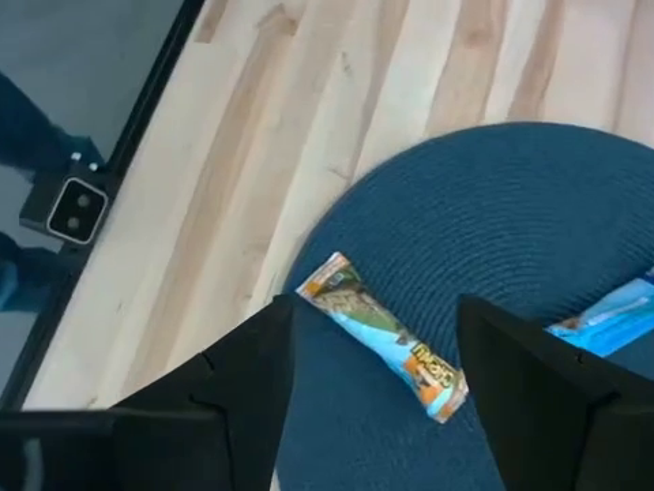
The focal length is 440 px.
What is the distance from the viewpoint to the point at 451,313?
1.019ft

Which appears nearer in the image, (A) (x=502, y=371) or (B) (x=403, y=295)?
(A) (x=502, y=371)

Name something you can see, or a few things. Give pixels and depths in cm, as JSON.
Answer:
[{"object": "tan-and-blue bar", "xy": [383, 336], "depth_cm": 29.0}]

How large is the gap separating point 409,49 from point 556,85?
124mm

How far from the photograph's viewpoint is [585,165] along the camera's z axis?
32.5cm

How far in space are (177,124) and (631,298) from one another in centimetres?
37.0

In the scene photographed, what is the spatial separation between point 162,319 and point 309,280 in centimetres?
11.7

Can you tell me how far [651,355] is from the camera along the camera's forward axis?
0.285 metres

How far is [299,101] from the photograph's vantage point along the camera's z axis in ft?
1.228

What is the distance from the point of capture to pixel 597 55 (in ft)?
1.148

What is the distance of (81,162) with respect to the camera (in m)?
0.343

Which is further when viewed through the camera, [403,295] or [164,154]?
[164,154]

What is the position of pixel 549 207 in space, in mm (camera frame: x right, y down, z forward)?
(165, -28, 320)

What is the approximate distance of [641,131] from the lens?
1.079 ft

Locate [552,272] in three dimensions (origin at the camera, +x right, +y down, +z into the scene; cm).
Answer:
(16.0, 1.9, 30.8)

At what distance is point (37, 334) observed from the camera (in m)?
0.350

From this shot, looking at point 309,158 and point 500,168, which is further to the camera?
point 309,158

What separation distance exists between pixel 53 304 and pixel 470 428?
0.325 m
